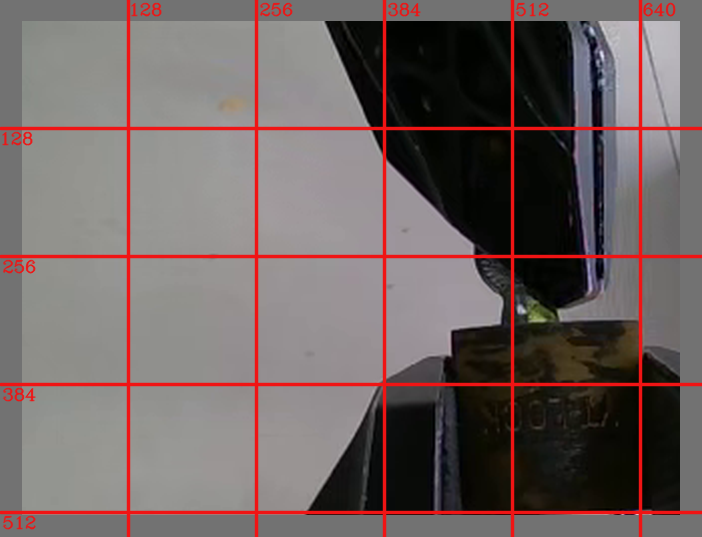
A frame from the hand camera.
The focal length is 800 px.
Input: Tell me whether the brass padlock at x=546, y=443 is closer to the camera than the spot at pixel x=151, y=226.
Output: yes
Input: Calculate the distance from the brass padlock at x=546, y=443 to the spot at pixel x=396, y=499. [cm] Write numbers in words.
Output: three centimetres
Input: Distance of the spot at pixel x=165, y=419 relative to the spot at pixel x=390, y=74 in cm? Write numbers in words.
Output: ten centimetres
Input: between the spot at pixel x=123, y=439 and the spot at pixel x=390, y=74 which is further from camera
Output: the spot at pixel x=123, y=439
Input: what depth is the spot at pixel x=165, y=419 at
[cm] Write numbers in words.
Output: seventeen centimetres
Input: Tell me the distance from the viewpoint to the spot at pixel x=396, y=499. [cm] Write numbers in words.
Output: seven centimetres
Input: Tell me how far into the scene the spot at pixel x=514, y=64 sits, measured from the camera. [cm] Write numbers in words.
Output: nine centimetres
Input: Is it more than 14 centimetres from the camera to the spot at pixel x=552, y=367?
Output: no
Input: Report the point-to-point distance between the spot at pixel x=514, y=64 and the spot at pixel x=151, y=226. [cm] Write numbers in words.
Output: twelve centimetres
